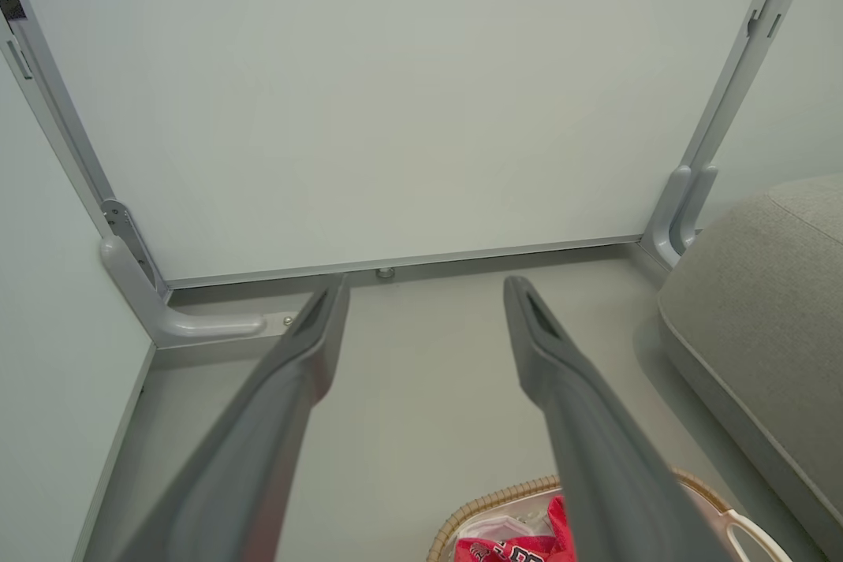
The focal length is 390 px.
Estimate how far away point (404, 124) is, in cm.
56.3
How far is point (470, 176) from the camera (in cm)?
64.2
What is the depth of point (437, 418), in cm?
56.9
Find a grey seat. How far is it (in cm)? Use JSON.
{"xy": [791, 291], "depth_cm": 40.4}
